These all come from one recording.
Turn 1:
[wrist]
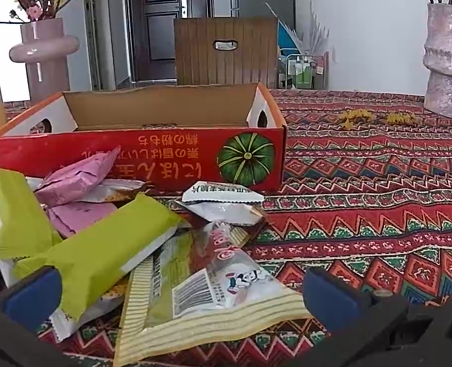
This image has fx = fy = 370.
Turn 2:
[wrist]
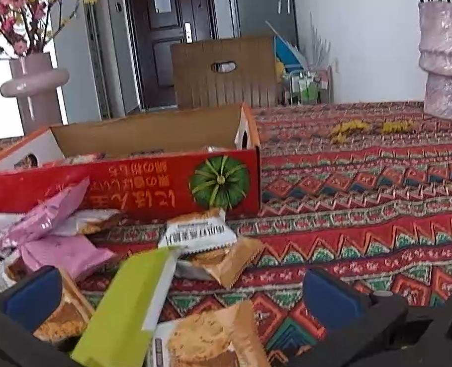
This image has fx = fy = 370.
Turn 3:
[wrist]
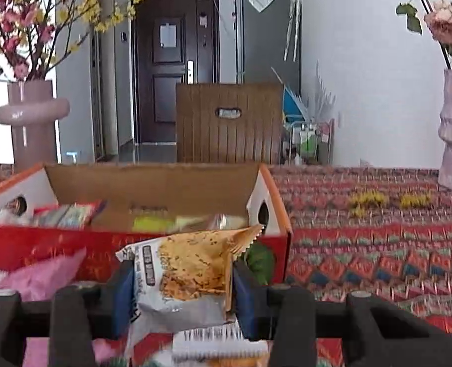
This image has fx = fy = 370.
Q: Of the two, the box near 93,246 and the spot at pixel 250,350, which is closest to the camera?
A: The spot at pixel 250,350
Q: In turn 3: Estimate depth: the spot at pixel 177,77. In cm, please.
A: Approximately 476.6 centimeters
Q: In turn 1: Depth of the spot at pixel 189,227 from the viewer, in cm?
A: Approximately 28.9 centimeters
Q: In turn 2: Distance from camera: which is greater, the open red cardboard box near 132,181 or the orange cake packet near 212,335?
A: The open red cardboard box
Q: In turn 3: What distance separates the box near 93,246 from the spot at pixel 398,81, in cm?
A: Approximately 128.1 centimeters
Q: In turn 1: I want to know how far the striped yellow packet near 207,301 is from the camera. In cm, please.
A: Approximately 17.3 centimeters
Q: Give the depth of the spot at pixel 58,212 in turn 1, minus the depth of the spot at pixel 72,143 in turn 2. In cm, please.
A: -27.0 centimeters
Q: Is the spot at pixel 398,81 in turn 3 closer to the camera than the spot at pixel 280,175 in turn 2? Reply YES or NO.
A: NO
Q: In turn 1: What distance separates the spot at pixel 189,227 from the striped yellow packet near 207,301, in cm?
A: Approximately 12.0 centimeters
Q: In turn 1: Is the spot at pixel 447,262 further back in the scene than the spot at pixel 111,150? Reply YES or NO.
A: NO
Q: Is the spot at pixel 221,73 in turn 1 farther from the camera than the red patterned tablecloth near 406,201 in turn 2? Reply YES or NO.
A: YES
